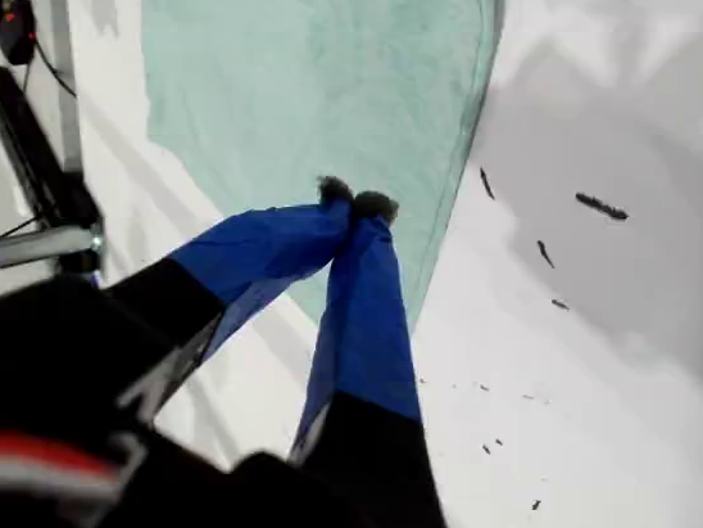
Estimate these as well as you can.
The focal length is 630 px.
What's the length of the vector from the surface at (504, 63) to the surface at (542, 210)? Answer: 45 mm
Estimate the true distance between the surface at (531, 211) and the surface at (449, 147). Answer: 39 mm
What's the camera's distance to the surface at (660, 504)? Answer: 195 mm
